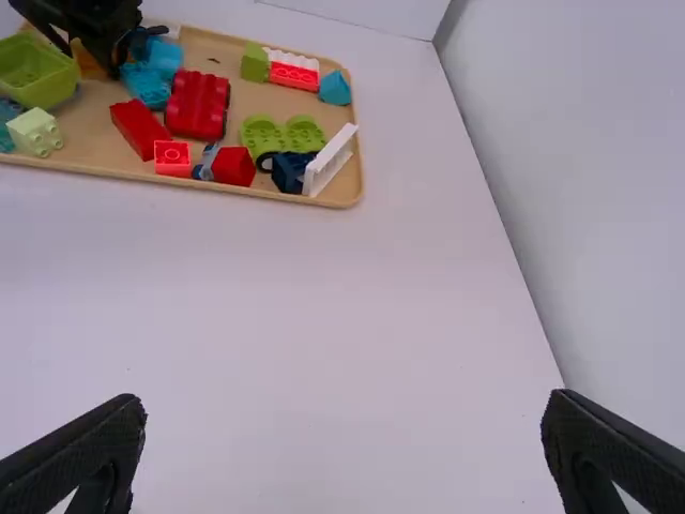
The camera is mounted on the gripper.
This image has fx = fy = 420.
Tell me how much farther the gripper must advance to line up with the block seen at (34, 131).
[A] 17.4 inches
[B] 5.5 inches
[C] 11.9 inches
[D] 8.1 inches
C
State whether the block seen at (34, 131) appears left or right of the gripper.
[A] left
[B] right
A
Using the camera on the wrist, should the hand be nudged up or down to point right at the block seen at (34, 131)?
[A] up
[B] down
A
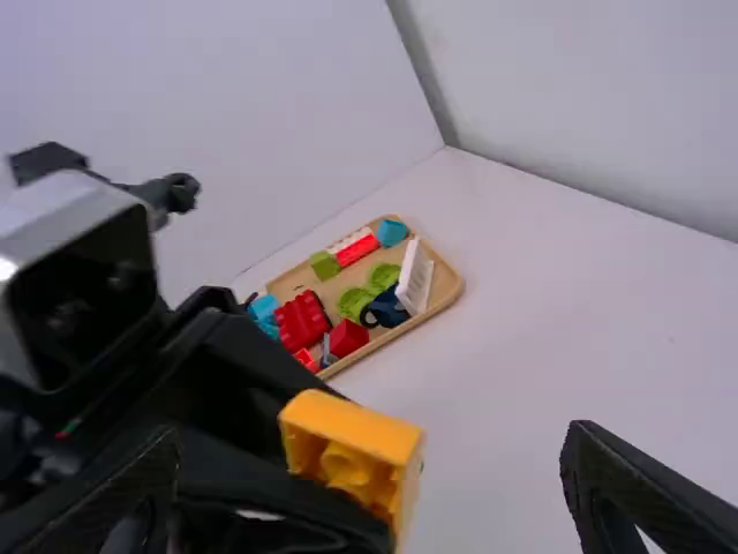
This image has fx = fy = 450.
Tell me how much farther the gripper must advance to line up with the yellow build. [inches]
0.4 inches
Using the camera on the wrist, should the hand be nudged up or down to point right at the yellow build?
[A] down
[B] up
A
